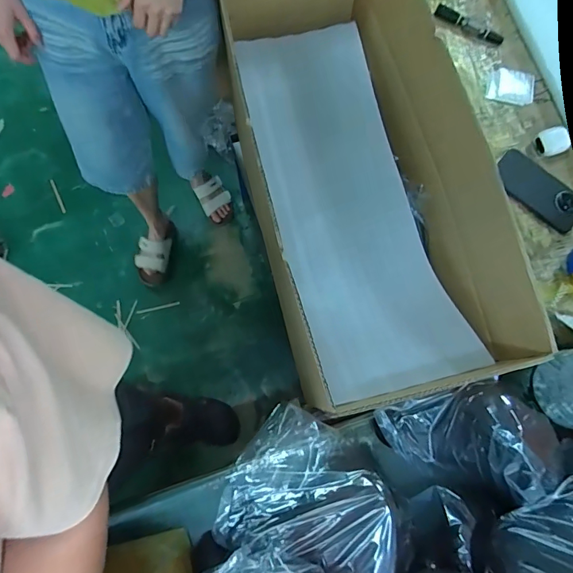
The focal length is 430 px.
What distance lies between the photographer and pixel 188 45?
0.795 meters

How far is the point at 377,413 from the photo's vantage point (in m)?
0.637

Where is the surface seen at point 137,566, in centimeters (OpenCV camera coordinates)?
(-18.7, 35.1, 53.5)

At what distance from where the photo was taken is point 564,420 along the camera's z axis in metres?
0.555

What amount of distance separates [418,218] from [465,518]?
52.2 cm

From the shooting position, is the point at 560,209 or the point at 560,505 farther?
the point at 560,209

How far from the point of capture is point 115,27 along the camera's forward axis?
715mm

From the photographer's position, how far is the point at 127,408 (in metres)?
0.743

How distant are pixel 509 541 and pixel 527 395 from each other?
0.189m

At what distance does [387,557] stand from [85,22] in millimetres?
946

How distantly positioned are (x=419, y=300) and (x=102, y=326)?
0.537 metres

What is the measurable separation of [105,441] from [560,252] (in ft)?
2.399

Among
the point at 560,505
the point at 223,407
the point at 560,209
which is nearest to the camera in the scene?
the point at 560,505

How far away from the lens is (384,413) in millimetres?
628

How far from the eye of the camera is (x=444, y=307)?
0.706m

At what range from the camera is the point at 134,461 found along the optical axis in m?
0.764

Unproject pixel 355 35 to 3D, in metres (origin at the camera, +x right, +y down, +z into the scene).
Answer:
(0.135, -0.495, 0.842)

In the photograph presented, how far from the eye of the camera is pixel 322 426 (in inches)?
28.43

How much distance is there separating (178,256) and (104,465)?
1.201 meters

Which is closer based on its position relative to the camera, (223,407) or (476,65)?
(476,65)

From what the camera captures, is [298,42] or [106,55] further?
[298,42]

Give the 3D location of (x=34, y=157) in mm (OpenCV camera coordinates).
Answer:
(-928, -476, 1569)

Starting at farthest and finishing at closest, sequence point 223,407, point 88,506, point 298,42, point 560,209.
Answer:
point 223,407, point 298,42, point 560,209, point 88,506
